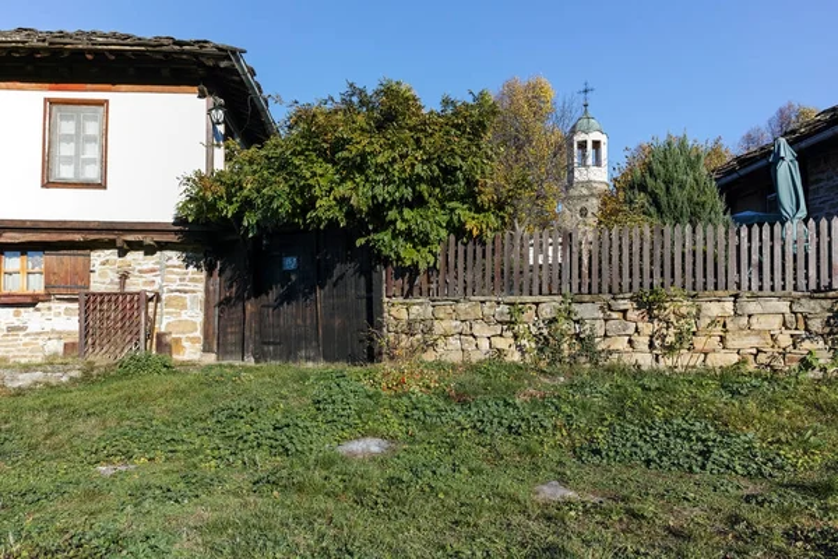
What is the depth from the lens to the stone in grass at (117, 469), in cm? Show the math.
Edges: (95, 468), (136, 466)
True span parallel to the image plane ≈ 36.6 cm
Apparent span = √((136 − 95)² + (468 − 466)²) = 41 px
Focal length ≈ 610 px
Depth = focal length × true span / apparent span = 610 × 36.6 / 41 = 544.5 cm
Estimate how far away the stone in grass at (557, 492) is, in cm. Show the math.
Edges: (535, 494), (578, 494)
True span parallel to the image plane ≈ 32.3 cm
Apparent span = 578 − 535 = 43 px
Depth = focal length × true span / apparent span = 610 × 32.3 / 43 = 458.2 cm
